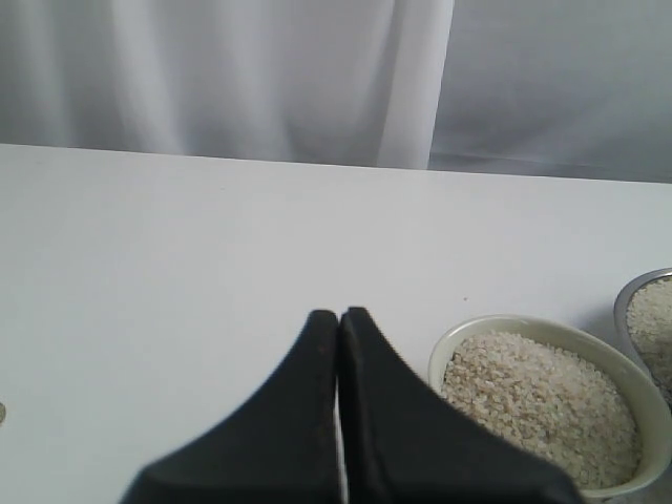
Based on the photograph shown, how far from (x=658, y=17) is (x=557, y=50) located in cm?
12.0

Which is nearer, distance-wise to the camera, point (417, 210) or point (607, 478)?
point (607, 478)

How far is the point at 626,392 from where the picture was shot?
0.307m

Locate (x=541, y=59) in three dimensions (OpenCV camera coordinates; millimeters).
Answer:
(263, -215, 662)

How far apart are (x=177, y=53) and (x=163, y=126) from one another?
10.1cm

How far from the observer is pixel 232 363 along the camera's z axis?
0.368 metres

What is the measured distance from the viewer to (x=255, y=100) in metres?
0.683

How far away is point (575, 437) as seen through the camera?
0.933ft

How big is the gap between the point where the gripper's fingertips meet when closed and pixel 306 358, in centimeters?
3.0

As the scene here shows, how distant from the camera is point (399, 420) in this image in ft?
0.231

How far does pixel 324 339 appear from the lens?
3.88 inches

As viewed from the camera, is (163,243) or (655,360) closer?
(655,360)

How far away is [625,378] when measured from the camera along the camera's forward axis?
31.0cm

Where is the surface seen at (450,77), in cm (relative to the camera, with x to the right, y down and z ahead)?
(15.1, -19.6, 67.0)

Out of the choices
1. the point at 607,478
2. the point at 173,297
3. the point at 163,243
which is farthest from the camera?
the point at 163,243

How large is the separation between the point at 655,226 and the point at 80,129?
2.361 ft

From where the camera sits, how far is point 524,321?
0.349m

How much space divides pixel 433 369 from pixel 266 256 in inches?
8.55

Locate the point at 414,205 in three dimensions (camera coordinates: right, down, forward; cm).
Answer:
(8.9, -2.6, 57.1)

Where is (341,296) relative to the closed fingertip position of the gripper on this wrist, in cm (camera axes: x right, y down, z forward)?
(0.5, 2.5, 31.3)

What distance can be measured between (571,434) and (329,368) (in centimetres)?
25.3

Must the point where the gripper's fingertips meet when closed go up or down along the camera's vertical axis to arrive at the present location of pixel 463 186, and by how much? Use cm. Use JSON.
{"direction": "up", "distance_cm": 8.2}

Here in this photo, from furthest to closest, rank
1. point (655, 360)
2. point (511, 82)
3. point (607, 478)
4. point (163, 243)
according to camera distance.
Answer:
point (511, 82) → point (163, 243) → point (655, 360) → point (607, 478)

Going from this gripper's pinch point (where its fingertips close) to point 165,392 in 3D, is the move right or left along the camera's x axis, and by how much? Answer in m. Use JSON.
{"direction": "left", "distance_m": 0.114}

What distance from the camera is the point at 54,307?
1.372 feet

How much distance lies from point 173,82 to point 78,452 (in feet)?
1.607
